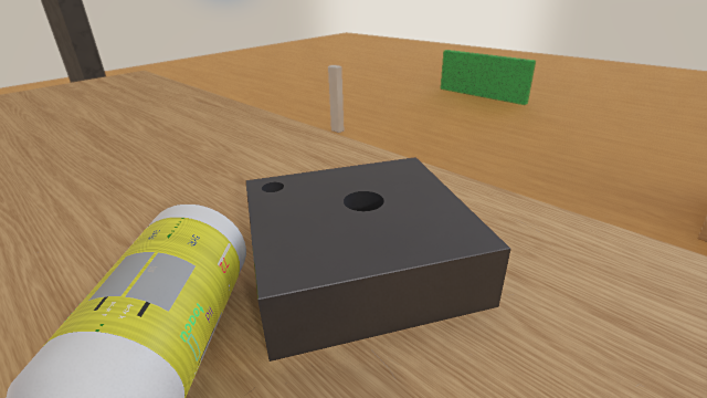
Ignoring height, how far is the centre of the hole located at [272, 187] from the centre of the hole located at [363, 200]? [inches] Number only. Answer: 2.8
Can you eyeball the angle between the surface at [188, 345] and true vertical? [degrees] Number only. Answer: 15
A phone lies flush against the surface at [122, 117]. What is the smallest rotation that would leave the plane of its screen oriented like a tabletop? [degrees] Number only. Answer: 0
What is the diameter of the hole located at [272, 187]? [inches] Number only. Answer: 0.7
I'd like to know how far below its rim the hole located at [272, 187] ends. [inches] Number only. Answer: 0.2
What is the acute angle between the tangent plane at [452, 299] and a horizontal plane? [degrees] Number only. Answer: 90
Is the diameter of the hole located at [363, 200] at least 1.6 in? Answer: No.
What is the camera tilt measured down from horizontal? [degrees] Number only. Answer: 29
